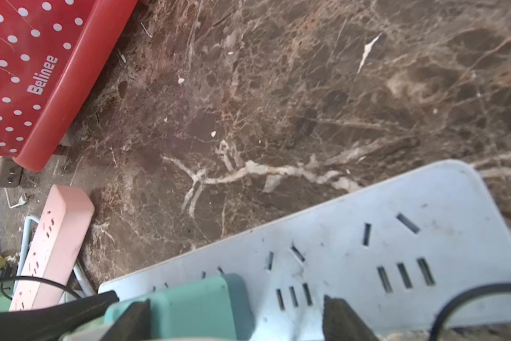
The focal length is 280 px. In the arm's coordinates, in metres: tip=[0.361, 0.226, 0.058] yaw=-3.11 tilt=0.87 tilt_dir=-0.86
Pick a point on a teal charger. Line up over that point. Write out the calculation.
Teal charger: at (195, 314)
Spot straight below the gripper: (302, 284)
Offset right in the picture ≈ -0.021 m
Offset up in the picture ≈ -0.004 m
Picture right, in the arm's axes = (cos(yaw), sin(yaw)) = (cos(-3.11), sin(-3.11)) = (-1.000, -0.032)
Picture up, in the arm's axes = (-sin(yaw), cos(yaw)) = (0.032, -1.000)
Move = offset right * picture right + offset up * picture up = -0.021 * (-1.000, -0.032) + (-0.004) * (0.032, -1.000) = (0.021, 0.005) m
Target = tip + move = (0.361, 0.226) + (0.021, 0.005) = (0.382, 0.231) m
Distance to move = sqrt(0.021^2 + 0.005^2) = 0.022 m
Lined up already (within 0.02 m)? 0.022 >= 0.02, so no
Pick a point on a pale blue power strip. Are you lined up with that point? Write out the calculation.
Pale blue power strip: at (405, 243)
Spot straight below the gripper: (302, 284)
Offset right in the picture ≈ 0.043 m
Offset up in the picture ≈ 0.020 m
Picture right, in the arm's axes = (cos(yaw), sin(yaw)) = (cos(-3.11), sin(-3.11)) = (-1.000, -0.032)
Picture up, in the arm's axes = (-sin(yaw), cos(yaw)) = (0.032, -1.000)
Move = offset right * picture right + offset up * picture up = 0.043 * (-1.000, -0.032) + 0.020 * (0.032, -1.000) = (-0.042, -0.021) m
Target = tip + move = (0.361, 0.226) + (-0.042, -0.021) = (0.319, 0.205) m
Distance to move = sqrt((-0.042)^2 + (-0.021)^2) = 0.047 m
Lined up (within 0.02 m)? 0.047 >= 0.02, so no
